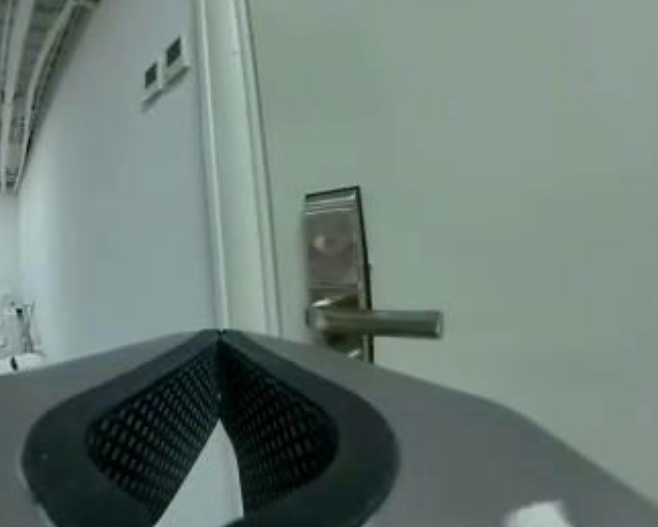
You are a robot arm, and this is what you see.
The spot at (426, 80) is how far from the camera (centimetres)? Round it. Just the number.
27
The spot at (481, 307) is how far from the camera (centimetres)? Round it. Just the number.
29
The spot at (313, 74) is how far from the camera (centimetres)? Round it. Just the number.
33
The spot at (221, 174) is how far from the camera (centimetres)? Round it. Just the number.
42
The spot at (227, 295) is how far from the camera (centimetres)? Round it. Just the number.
45
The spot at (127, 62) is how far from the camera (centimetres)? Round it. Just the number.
60
